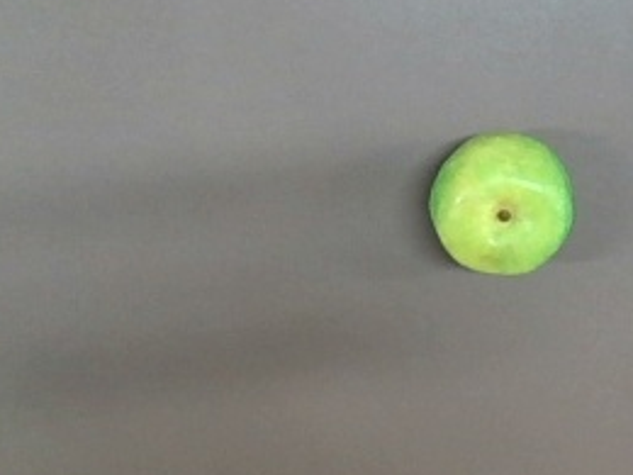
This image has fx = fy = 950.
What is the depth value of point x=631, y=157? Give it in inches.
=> 22.1
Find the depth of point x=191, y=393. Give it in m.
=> 0.631
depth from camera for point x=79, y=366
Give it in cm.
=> 63.6
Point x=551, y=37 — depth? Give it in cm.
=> 55.3
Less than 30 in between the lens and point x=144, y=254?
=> yes
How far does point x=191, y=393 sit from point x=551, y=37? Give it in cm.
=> 32.3
